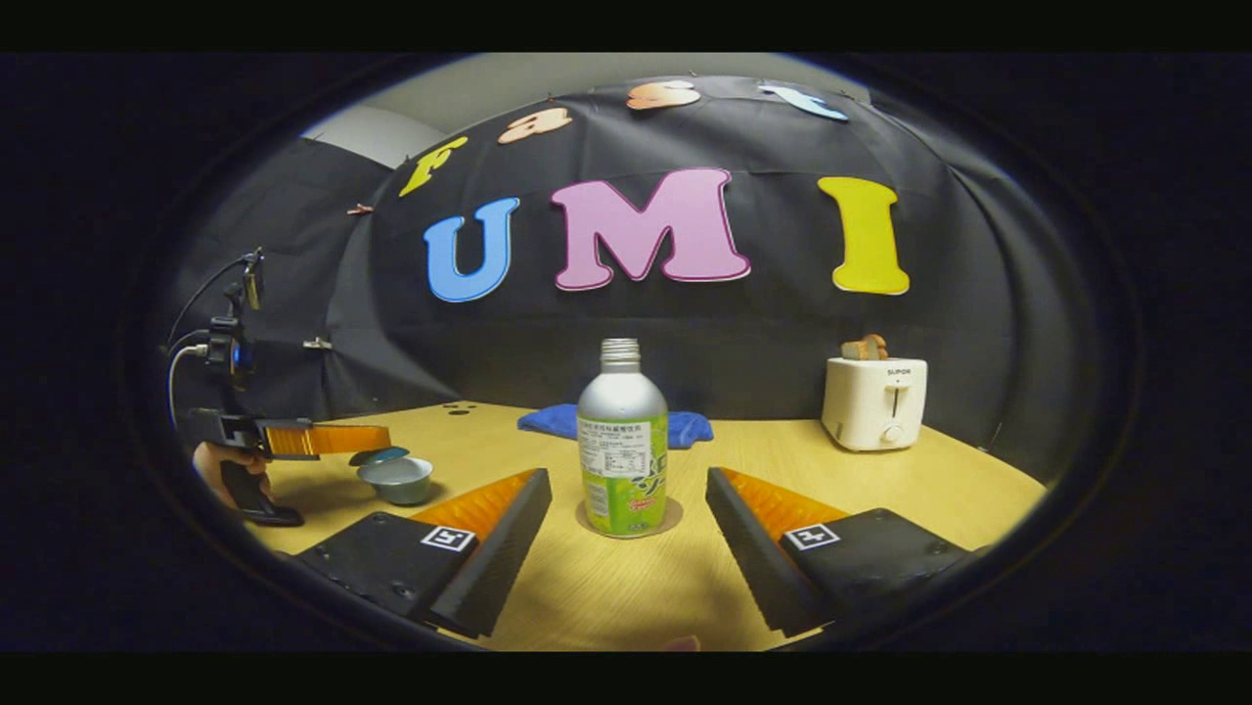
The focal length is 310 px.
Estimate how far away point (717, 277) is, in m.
0.547
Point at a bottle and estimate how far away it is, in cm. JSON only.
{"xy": [623, 455], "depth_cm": 22.4}
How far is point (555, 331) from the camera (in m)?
0.652
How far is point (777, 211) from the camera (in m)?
0.484
